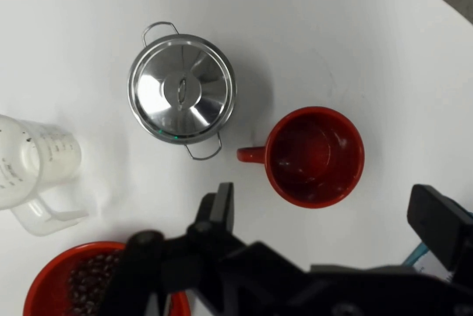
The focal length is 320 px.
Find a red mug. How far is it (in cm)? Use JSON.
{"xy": [315, 158], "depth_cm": 36.4}
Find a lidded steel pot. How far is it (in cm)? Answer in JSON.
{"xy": [182, 90], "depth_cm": 29.3}
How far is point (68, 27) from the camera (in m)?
0.348
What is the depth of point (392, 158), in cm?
37.3
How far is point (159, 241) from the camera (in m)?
0.105
